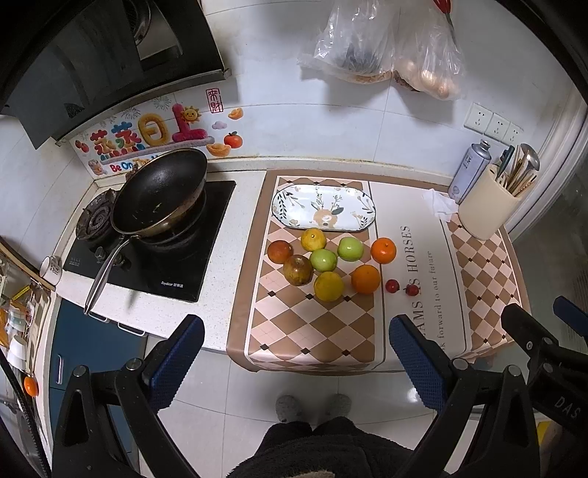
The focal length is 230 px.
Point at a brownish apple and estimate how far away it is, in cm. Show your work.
Pixel: (298, 270)
Opposite edges: (287, 259), (309, 281)
Span in the image = √((309 − 287)² + (281 − 259)²) = 31 px
True span ≈ 6.6 cm
Depth = focal length × true span / span in the image = 230 × 6.6 / 31 = 49.0 cm
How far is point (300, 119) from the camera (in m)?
0.559
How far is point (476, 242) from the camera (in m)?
0.541
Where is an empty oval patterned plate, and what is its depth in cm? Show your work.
Pixel: (323, 207)
Opposite edges: (271, 205), (375, 209)
Span in the image = √((375 − 271)² + (209 − 205)²) = 104 px
True span ≈ 28.3 cm
Depth = focal length × true span / span in the image = 230 × 28.3 / 104 = 62.6 cm
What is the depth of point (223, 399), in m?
0.976
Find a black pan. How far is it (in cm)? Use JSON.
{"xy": [160, 191], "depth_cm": 58.9}
